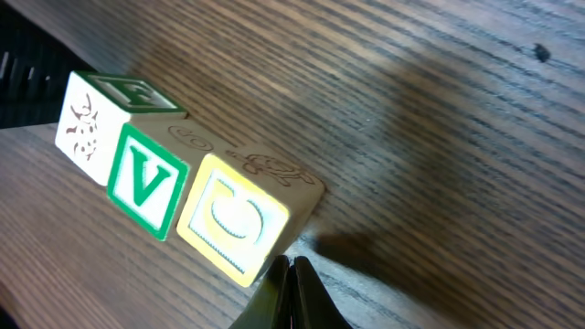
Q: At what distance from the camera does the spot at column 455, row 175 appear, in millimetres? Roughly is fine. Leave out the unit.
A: 86
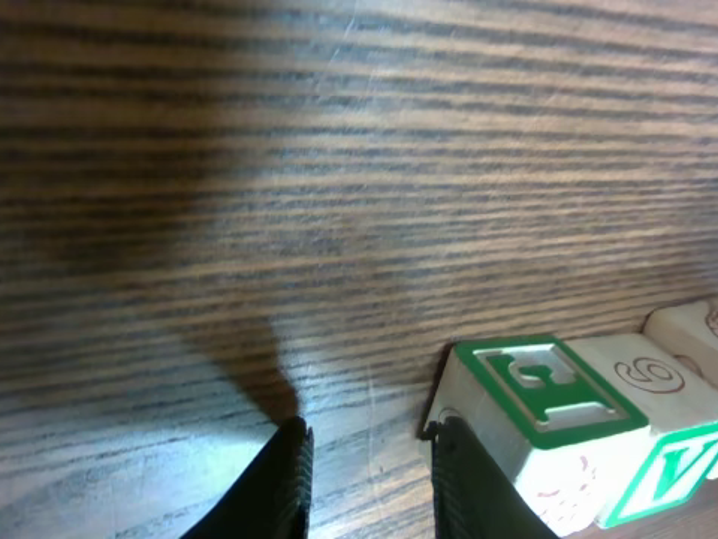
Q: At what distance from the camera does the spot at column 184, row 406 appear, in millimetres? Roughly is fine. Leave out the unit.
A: 87
